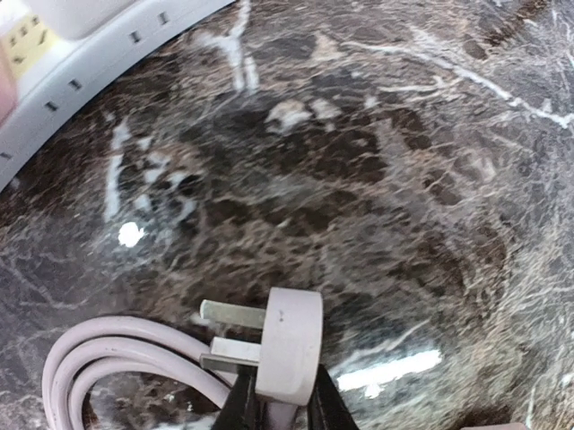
| 3D dist the spot at pixel (62,166) to the spot at pixel (395,198) (m) | 0.136 |
| depth at the spot at pixel (413,174) (m) | 0.114 |
| camera depth of the spot at pixel (395,198) (m) | 0.113 |
| the spot at pixel (365,159) distance from lens (m) | 0.113 |
| Euclidean distance the spot at pixel (365,159) to the spot at pixel (413,174) (m) | 0.021 |
| the spot at pixel (62,166) range from camera (m) | 0.106 |
| the spot at pixel (249,306) camera distance (m) | 0.107 |
